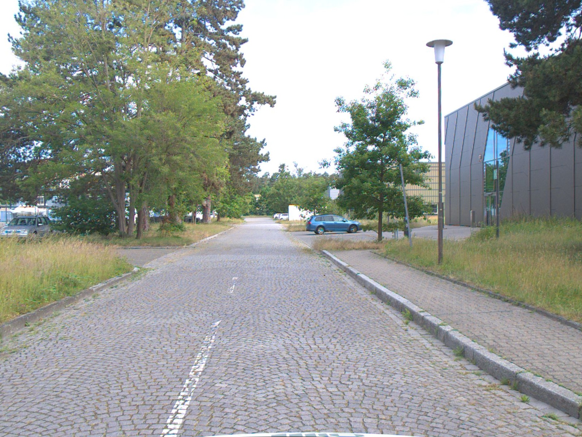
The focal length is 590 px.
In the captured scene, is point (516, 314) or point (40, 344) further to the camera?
point (516, 314)

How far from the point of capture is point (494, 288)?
10.5 meters

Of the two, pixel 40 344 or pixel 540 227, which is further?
pixel 540 227

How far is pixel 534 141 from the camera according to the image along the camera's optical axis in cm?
1879

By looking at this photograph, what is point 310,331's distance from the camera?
7.81m

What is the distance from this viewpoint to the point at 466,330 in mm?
7564

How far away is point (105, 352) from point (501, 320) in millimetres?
5166

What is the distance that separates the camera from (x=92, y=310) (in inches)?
404

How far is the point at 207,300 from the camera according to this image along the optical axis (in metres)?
10.6

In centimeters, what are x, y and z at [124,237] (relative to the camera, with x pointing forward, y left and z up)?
(3080, 873, -95)

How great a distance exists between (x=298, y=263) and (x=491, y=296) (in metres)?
9.55

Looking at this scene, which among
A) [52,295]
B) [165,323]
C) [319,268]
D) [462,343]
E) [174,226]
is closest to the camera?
[462,343]

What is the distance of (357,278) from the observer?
14.8m

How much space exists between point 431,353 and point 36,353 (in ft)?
15.4

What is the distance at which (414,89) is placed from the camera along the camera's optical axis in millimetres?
26270

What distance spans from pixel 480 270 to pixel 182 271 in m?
8.10

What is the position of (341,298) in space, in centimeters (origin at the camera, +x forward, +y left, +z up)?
(1131, -97, -146)

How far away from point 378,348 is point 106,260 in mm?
9526

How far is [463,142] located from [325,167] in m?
28.4

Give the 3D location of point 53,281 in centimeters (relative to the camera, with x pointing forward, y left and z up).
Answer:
(1181, 479, -121)

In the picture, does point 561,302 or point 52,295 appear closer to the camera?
point 561,302

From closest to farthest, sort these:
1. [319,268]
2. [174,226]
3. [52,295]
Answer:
[52,295] → [319,268] → [174,226]

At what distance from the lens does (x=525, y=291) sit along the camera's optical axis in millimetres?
9705
